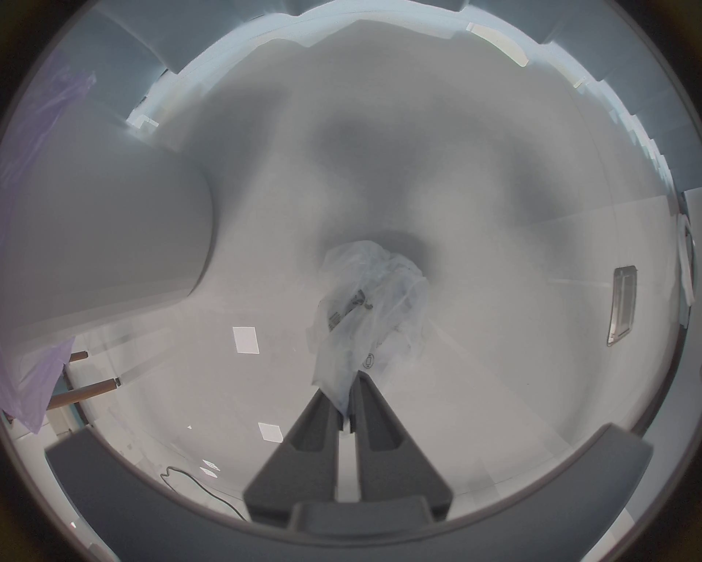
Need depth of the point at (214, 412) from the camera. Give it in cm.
18.5
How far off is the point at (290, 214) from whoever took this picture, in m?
0.155
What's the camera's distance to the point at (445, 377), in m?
0.160
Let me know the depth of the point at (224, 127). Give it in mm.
155
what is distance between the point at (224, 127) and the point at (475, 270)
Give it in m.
0.310
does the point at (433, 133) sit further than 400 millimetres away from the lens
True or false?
false
